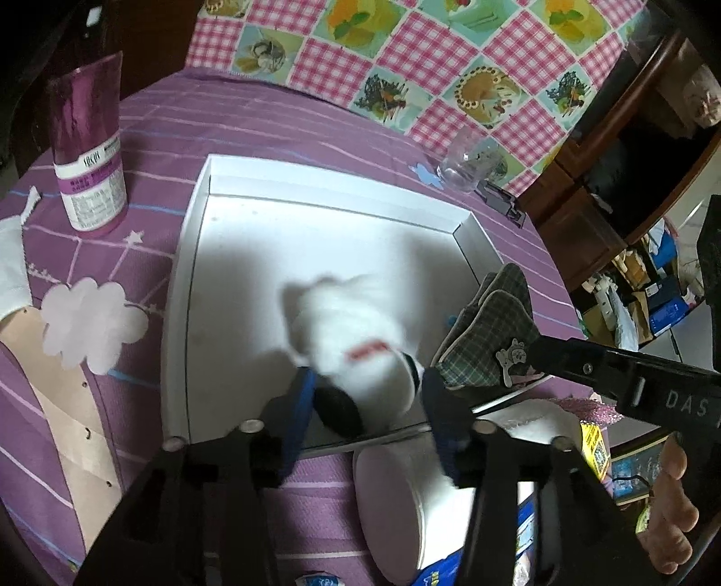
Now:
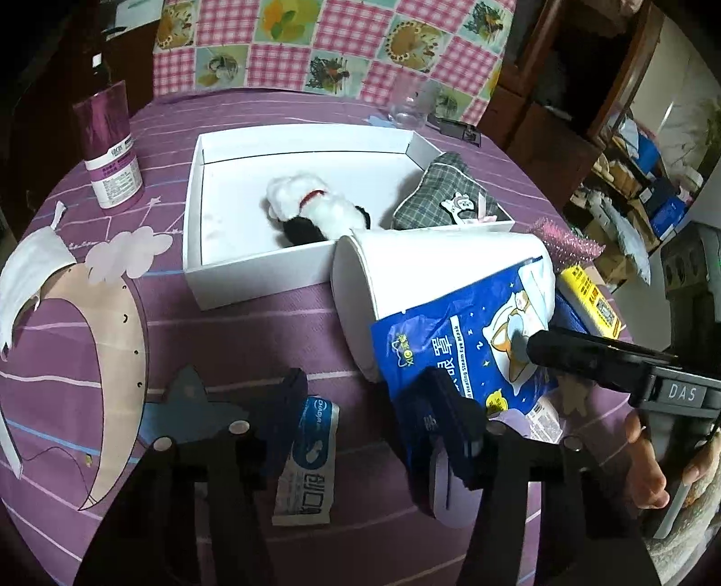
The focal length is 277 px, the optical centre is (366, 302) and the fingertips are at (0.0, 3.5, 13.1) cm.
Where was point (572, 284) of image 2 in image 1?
[581, 433]
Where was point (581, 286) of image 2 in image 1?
[588, 435]
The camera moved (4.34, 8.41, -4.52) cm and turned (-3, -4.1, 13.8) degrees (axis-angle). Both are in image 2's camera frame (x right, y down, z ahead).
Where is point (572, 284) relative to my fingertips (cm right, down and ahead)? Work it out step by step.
Match in image 1: (581, 433)
Lens distortion: too large to triangulate
Depth ~ 22.2 cm
Right of the camera ~ 20.7 cm
Down from the camera ~ -1.9 cm
From the fingertips = (right, down, depth) - fingertips = (20.7, -1.9, 22.2) - (0.0, 3.5, 13.1) = (20.7, -5.4, 9.1) cm
Between the fingers? no
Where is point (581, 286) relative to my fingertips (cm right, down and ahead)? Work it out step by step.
Match in image 1: (588, 435)
Lens distortion: too large to triangulate
Depth ~ 22.4 cm
Right of the camera ~ 22.4 cm
Down from the camera ~ -1.6 cm
From the fingertips = (right, down, depth) - fingertips = (22.4, -1.6, 22.4) - (0.0, 3.5, 13.1) = (22.4, -5.1, 9.3) cm
Between the fingers? no
